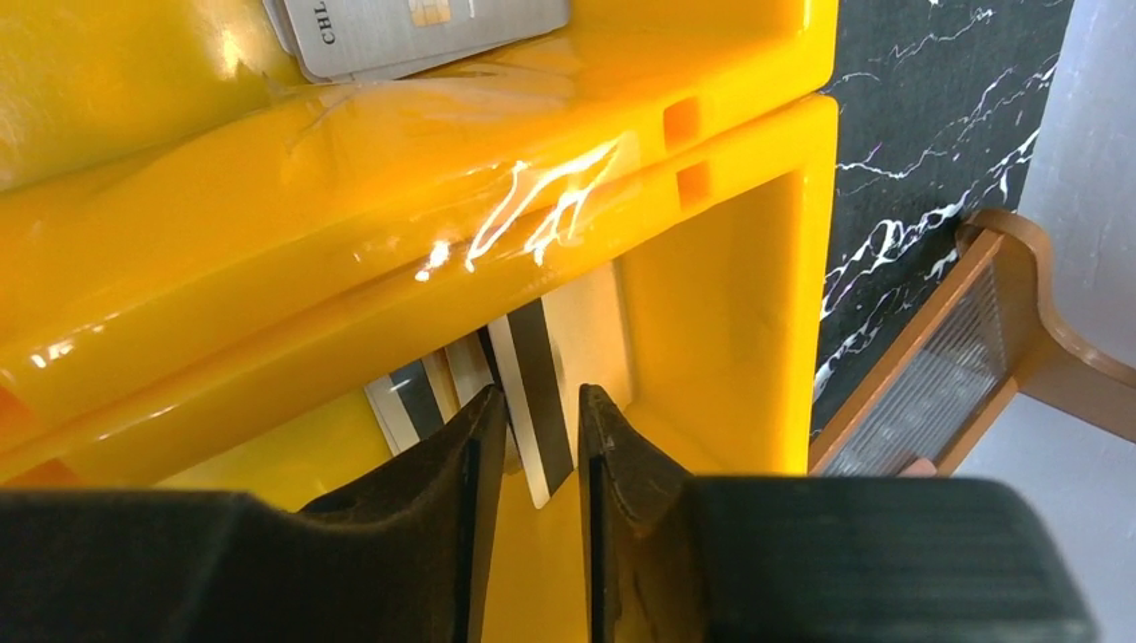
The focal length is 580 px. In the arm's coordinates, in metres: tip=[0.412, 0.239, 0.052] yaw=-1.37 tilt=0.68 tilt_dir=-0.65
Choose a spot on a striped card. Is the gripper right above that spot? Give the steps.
Striped card: at (529, 362)
Going straight down, the gripper lands at: (518, 377)
Offset right in the image ~ 0.005 m
Offset up in the image ~ 0.003 m
Image right, in the arm's axes = (cos(yaw), sin(yaw)) = (cos(-1.37), sin(-1.37)) = (0.199, -0.980)
Image up, in the arm's axes = (-sin(yaw), cos(yaw)) = (0.980, 0.199)
Move = offset right * image right + offset up * image up = 0.005 * (0.199, -0.980) + 0.003 * (0.980, 0.199) = (0.004, -0.004) m
Goal = tip + move = (0.412, 0.239) + (0.004, -0.004) = (0.416, 0.235) m
Length of the move = sqrt(0.004**2 + (-0.004)**2) = 0.006 m
Lined up (within 0.02 m)? 0.006 < 0.02, so yes
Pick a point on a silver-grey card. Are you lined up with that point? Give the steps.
Silver-grey card: at (415, 27)
Going straight down, the gripper lands at: (518, 377)
Offset right in the image ~ -0.016 m
Offset up in the image ~ 0.085 m
Image right, in the arm's axes = (cos(yaw), sin(yaw)) = (cos(-1.37), sin(-1.37)) = (0.199, -0.980)
Image up, in the arm's axes = (-sin(yaw), cos(yaw)) = (0.980, 0.199)
Move = offset right * image right + offset up * image up = -0.016 * (0.199, -0.980) + 0.085 * (0.980, 0.199) = (0.080, 0.033) m
Goal = tip + move = (0.412, 0.239) + (0.080, 0.033) = (0.492, 0.272) m
Length of the move = sqrt(0.080**2 + 0.033**2) = 0.087 m
Lined up (within 0.02 m)? 0.087 >= 0.02, so no
